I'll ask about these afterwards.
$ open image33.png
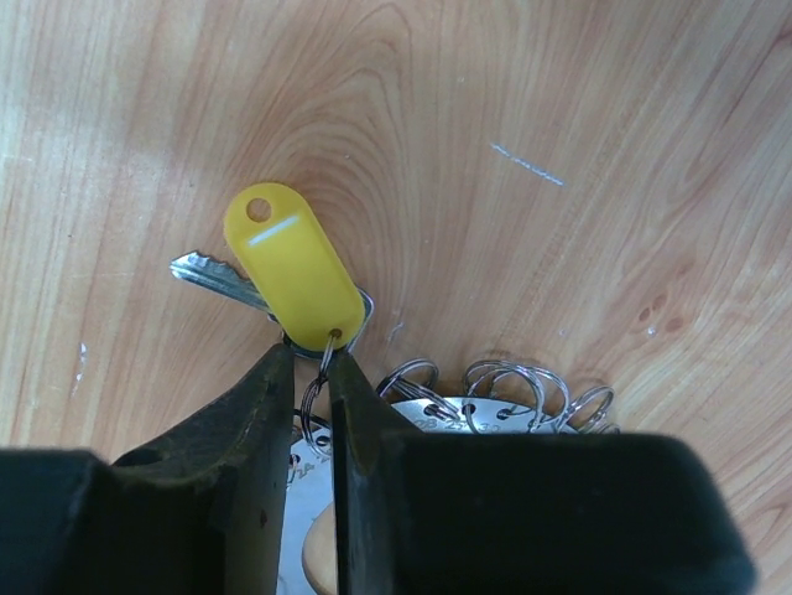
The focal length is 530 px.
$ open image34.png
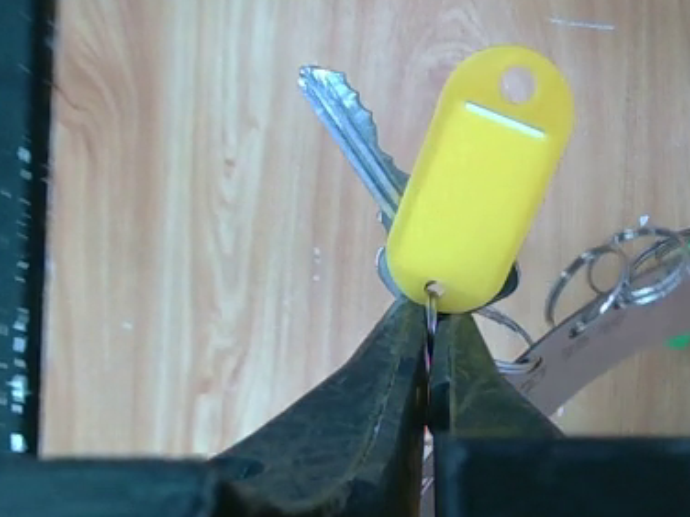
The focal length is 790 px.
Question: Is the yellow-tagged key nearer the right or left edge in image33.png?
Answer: left

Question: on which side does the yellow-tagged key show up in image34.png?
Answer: right

